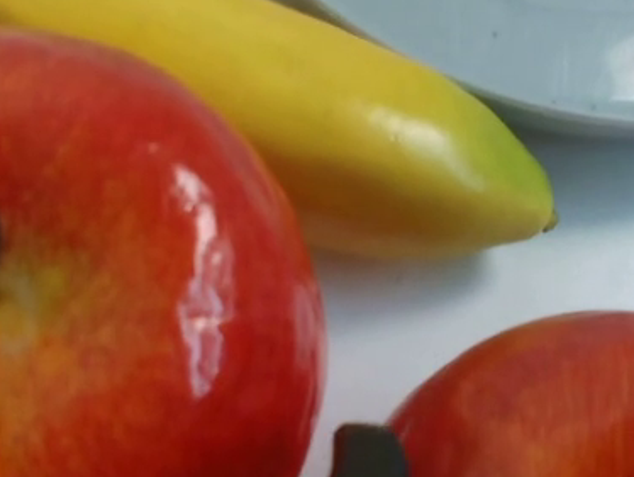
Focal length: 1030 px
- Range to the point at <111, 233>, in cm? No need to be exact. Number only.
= 11
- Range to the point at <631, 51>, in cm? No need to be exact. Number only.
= 22
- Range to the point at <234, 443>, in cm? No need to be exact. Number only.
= 12
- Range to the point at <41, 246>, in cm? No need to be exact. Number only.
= 11
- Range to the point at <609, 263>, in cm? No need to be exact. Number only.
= 20
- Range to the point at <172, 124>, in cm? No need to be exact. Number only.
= 12
